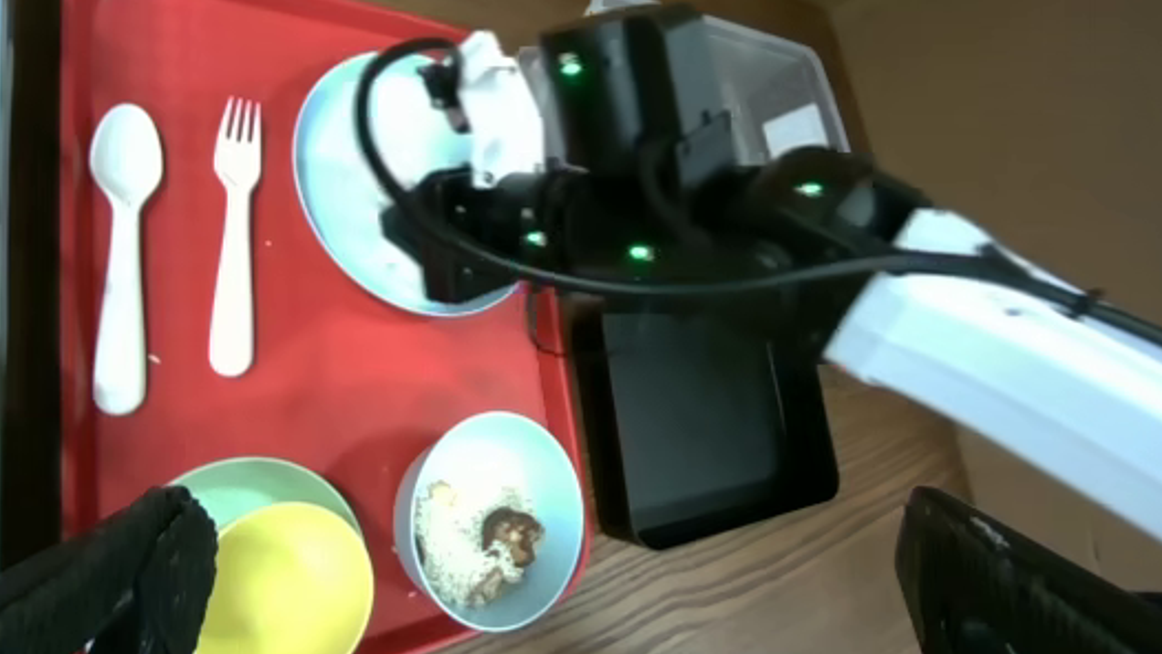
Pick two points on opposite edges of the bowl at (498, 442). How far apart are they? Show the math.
Real size ≈ 11.9 cm
Opposite edges: (425, 451), (564, 590)
Size in pixels = √((564 - 425)² + (590 - 451)²) = 197 px
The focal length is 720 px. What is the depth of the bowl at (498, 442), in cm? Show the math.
Distance = focal length · real size / size in pixels = 720 · 11.9 / 197 = 43.5 cm
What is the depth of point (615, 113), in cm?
29.1
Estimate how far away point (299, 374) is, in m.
0.407
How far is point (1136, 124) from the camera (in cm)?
72.5
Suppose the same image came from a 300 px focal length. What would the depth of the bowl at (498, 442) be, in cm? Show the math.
Distance = focal length · real size / size in pixels = 300 · 11.9 / 197 = 18.1 cm
